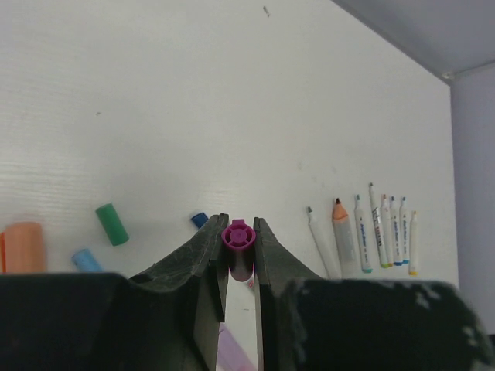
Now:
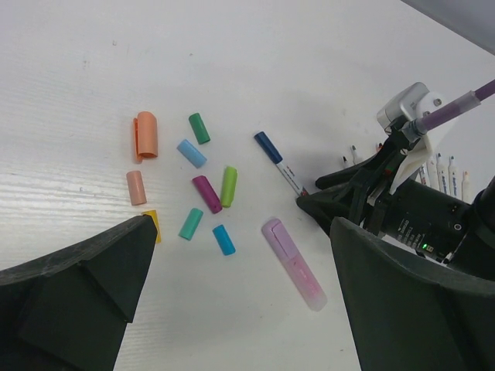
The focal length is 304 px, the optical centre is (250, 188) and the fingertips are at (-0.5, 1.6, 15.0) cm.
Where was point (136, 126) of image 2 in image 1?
[3, 245]
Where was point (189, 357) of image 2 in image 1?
out of view
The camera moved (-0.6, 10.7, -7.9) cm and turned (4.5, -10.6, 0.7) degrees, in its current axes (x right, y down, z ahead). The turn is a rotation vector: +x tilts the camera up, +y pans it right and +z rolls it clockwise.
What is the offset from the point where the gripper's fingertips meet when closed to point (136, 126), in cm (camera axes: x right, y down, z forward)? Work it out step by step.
Same point in image 1: (3, 245)
Lens distortion: small
Corrected for the turn = (3, 245) rotated by (-4.5, 10.6, -0.7) degrees = (83, 264)
Parallax in y = 264 − 126 = 138 px
Pixels from centre = 264 − 188 = 76 px
Depth = (focal length × move down − pixels from centre × move ahead) ÷ parallax = (304 × 10.7 − 76 × (-7.9)) ÷ 138 = (3252.8 − (-600.4)) ÷ 138 = 3853.2 ÷ 138 = 27.9 cm
Right of the camera = (x − centre x) × depth ÷ focal length = (136 − 250) × 27.9 ÷ 304 = -10.5 cm
Down from the camera = (y − centre y) × depth ÷ focal length = (126 − 188) × 27.9 ÷ 304 = -5.7 cm
From the fingertips = (right, down, depth) − fingertips = (-10.5, -5.7, 27.9) − (-0.5, 1.6, 15.0) = (-10.0, -7.3, 12.9) cm
Would closing now pinch that exact spot? no
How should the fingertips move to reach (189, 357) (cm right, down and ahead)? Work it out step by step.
Same point in image 1: out of view, so can't triangulate
Depth by eye ≈ 28.1 cm
Right of the camera ≈ -5.7 cm
Down from the camera ≈ 15.8 cm
From the fingertips = (right, down, depth) − fingertips = (-5.7, 15.8, 28.1) − (-0.5, 1.6, 15.0) = (-5.2, 14.2, 13.1) cm
Would closing now pinch that exact spot? no
